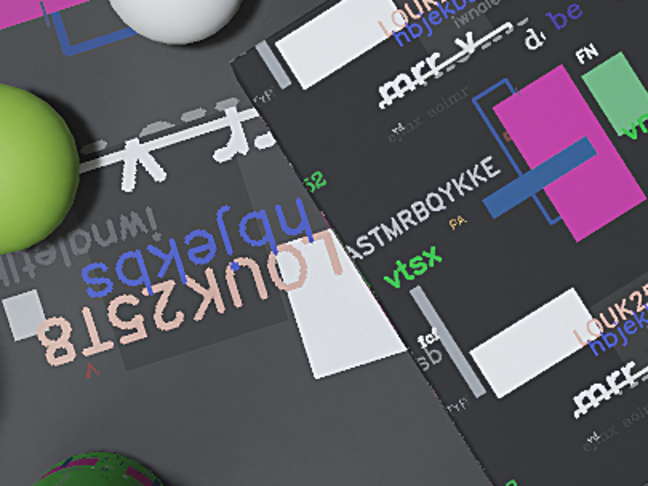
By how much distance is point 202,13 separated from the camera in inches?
16.32

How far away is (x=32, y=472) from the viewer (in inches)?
18.29

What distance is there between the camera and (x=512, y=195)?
404 millimetres

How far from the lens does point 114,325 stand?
463 mm

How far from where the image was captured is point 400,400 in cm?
46.9

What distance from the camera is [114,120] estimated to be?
460 millimetres

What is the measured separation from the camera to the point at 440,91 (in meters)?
0.401

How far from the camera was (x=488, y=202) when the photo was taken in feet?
1.324
